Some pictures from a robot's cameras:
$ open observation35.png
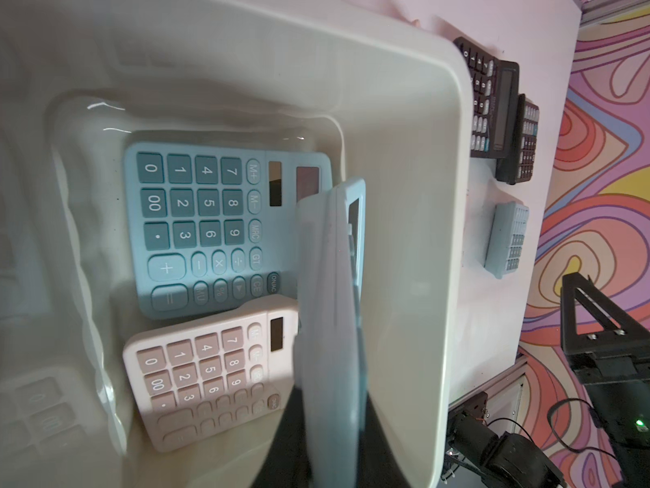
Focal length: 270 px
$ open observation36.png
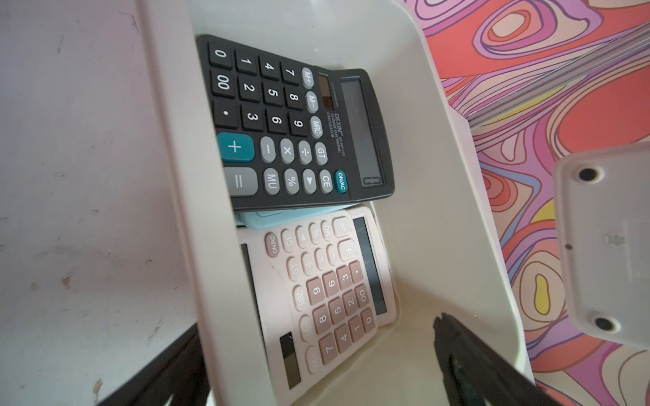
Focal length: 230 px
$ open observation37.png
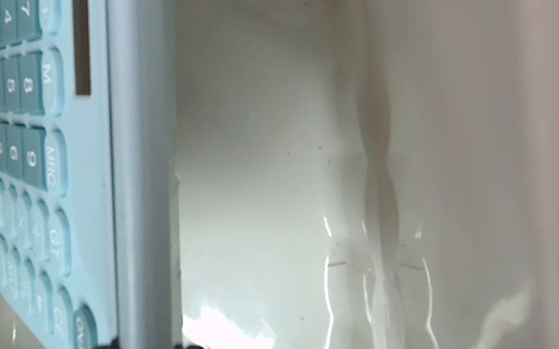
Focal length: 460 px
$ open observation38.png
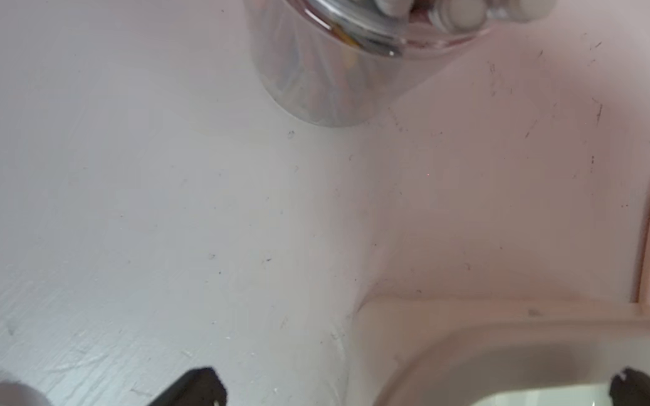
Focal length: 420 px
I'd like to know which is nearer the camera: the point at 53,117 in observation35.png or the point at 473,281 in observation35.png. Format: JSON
{"result": "point at 53,117 in observation35.png"}
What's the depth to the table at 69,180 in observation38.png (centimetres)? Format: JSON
{"result_cm": 22.1}
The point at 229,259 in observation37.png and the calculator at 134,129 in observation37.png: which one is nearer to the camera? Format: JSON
{"result": "calculator at 134,129 in observation37.png"}
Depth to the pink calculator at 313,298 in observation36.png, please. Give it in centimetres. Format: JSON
{"result_cm": 19.9}
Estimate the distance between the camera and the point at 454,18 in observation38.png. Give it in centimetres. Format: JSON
{"result_cm": 6.4}
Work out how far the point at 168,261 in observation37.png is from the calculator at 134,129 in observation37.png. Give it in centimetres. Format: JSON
{"result_cm": 2.2}
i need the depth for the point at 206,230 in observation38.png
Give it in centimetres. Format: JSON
{"result_cm": 22.9}
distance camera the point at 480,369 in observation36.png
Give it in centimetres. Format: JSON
{"result_cm": 6.9}
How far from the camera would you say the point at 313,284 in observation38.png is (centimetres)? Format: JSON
{"result_cm": 23.6}
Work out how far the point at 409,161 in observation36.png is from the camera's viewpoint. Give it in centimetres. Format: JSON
{"result_cm": 23.1}
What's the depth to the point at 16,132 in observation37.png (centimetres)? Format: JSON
{"result_cm": 12.7}
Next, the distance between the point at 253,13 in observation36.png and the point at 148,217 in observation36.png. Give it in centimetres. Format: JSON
{"result_cm": 15.6}
